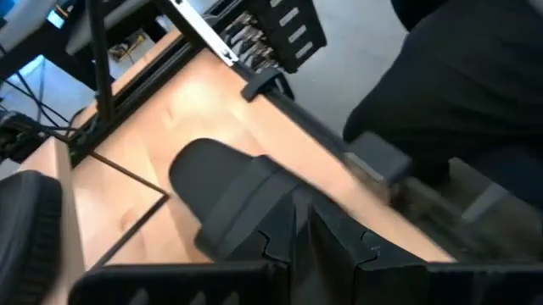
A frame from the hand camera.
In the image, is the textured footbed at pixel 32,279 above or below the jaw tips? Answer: Below
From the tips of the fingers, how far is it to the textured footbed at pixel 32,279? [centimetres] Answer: About 15.8 cm
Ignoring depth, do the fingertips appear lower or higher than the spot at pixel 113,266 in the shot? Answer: Higher
